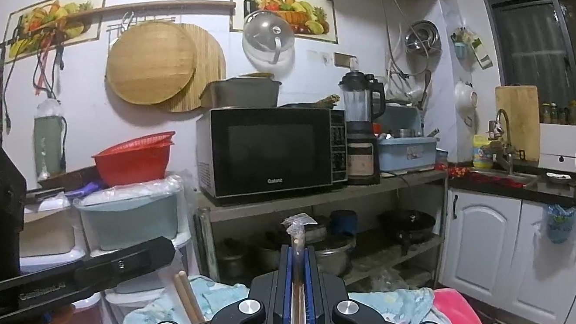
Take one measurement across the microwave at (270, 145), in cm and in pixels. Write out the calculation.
Physical size ≈ 25.8 cm
Endpoints: (270, 107), (272, 193)
Apparent size = √((272 − 270)² + (193 − 107)²) = 86 px
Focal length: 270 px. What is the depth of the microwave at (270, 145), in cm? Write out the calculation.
Depth = focal length × physical size ÷ apparent size = 270 × 25.8 ÷ 86 = 81.0 cm
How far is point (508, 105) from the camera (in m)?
1.23
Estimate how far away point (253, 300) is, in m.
0.08
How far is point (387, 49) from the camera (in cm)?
142.5
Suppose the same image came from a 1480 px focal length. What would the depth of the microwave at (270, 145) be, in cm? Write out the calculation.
Depth = focal length × physical size ÷ apparent size = 1480 × 25.8 ÷ 86 = 444.0 cm
